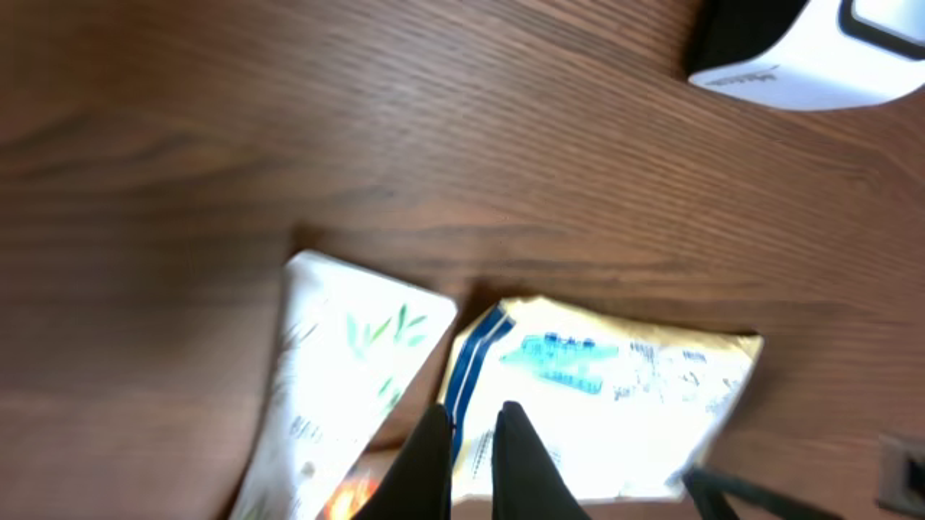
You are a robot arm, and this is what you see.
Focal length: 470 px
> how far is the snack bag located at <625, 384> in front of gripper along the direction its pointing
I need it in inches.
5.3in
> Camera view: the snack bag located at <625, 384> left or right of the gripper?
Right
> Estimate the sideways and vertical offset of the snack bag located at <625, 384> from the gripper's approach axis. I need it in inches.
3.6in right, 4.1in down
